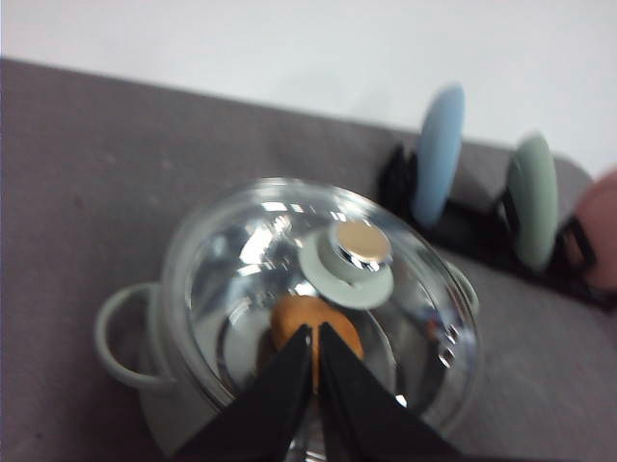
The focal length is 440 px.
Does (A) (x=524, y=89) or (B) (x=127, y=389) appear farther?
(A) (x=524, y=89)

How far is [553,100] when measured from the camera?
937 millimetres

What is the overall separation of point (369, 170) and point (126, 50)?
425 millimetres

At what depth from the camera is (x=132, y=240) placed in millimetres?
478

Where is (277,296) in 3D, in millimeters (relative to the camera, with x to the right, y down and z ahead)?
(-43, 66, 432)

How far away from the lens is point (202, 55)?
0.704 metres

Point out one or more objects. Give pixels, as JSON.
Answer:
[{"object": "potato", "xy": [314, 324]}]

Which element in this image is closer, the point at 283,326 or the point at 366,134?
the point at 283,326

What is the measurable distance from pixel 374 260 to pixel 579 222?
551mm

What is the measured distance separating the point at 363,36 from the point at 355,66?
0.054 m

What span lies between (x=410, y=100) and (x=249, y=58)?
0.326 metres

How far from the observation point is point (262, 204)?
38.3cm

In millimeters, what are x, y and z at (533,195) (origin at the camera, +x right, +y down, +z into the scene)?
(284, -46, 588)

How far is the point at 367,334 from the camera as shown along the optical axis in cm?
43.3

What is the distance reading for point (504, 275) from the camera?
670 millimetres

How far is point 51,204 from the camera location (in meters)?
0.476

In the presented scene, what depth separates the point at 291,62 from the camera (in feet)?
2.449

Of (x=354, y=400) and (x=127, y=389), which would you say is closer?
(x=354, y=400)
